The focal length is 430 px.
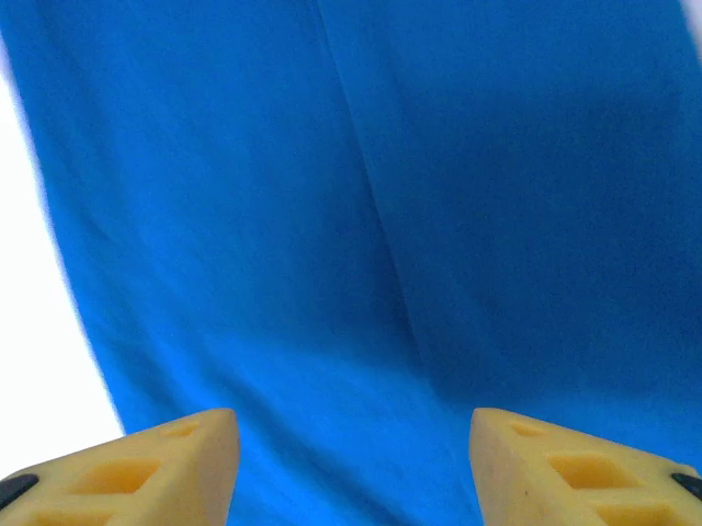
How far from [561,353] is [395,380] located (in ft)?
0.172

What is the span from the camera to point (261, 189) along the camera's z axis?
0.147 m

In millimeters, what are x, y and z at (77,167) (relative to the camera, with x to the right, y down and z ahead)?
(-101, -37, 157)

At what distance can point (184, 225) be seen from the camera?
0.152m

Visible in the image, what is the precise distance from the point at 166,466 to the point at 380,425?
3.42 inches

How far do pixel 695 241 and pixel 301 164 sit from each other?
120mm

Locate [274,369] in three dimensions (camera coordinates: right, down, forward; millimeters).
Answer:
(-26, 35, 148)

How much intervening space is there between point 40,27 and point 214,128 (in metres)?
0.076

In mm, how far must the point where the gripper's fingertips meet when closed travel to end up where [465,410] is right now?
59

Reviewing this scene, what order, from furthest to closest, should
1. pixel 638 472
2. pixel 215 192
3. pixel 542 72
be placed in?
pixel 215 192 > pixel 542 72 > pixel 638 472

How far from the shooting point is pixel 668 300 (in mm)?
125

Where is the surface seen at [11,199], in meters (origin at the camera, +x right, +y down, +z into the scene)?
(-0.133, -0.027, 0.167)

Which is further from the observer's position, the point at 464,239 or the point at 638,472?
the point at 464,239

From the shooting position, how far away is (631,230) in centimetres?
12.6

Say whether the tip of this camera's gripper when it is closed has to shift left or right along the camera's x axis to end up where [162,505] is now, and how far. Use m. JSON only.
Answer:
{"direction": "left", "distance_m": 0.027}

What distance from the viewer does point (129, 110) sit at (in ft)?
0.504

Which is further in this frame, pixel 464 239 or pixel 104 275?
pixel 104 275

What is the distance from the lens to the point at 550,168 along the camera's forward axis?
129 millimetres

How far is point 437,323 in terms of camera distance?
14.0 centimetres

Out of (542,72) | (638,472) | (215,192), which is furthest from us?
(215,192)

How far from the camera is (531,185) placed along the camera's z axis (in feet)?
0.428

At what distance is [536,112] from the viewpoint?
128 millimetres

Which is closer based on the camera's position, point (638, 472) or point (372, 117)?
point (638, 472)

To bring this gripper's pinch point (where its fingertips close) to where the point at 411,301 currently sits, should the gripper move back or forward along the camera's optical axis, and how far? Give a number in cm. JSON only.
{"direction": "forward", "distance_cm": 4.8}

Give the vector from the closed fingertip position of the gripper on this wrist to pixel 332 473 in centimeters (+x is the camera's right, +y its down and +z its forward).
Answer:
(-0.7, 3.5, 5.3)

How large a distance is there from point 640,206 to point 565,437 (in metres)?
0.084

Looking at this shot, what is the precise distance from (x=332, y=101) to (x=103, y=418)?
5.79 inches
